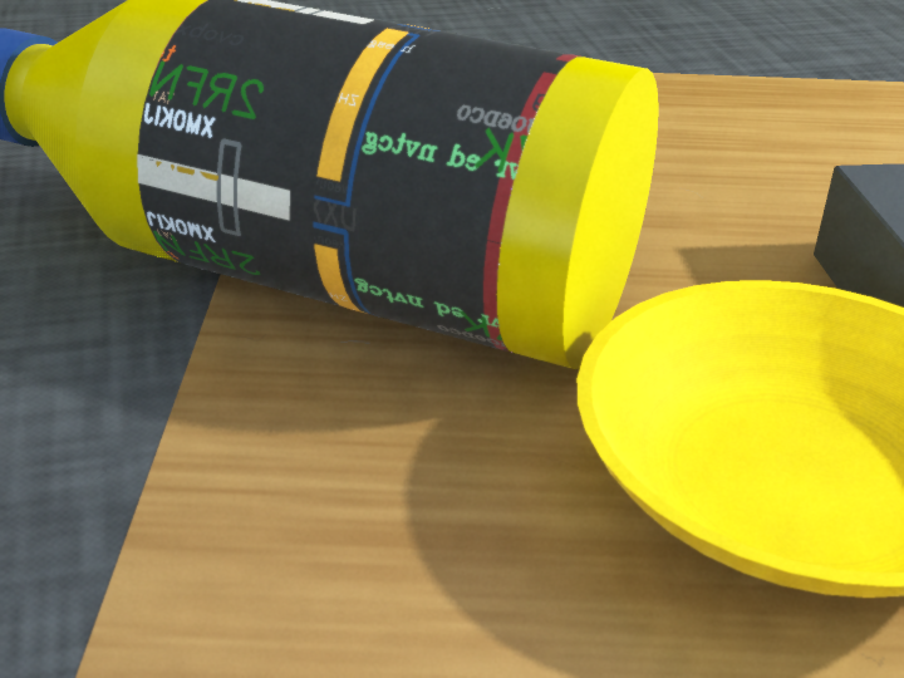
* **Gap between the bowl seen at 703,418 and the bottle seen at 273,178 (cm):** 0.6
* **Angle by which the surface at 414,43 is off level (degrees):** 4
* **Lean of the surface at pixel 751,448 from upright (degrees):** 90
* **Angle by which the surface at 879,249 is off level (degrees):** 90
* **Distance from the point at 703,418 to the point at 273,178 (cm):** 10.9
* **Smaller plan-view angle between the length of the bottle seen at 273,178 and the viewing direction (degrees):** 68
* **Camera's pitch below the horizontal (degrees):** 35
